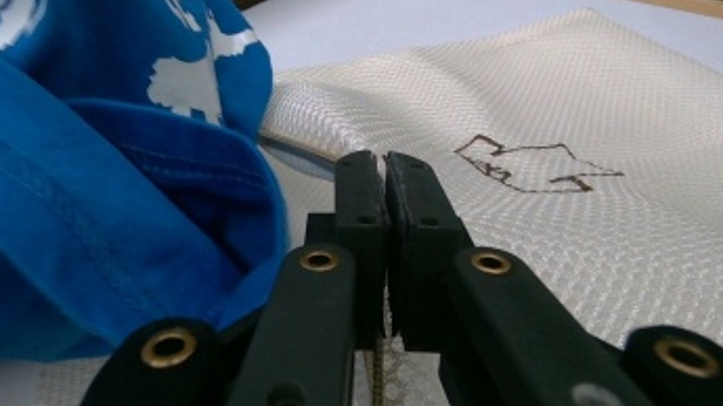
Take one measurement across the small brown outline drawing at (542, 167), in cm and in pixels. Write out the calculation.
Real size ≈ 7.5 cm
Edge pixels: (465, 159), (615, 175)
Size in the image = sqrt((615 - 465)^2 + (175 - 159)^2) = 151 px
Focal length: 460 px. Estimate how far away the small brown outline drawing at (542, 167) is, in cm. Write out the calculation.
Depth = focal length * real size / size in the image = 460 * 7.5 / 151 = 22.8 cm
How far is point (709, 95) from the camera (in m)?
0.264
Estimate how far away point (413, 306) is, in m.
0.081
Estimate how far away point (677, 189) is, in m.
0.220
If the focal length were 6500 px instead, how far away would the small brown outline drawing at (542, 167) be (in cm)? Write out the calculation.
Depth = focal length * real size / size in the image = 6500 * 7.5 / 151 = 322.8 cm
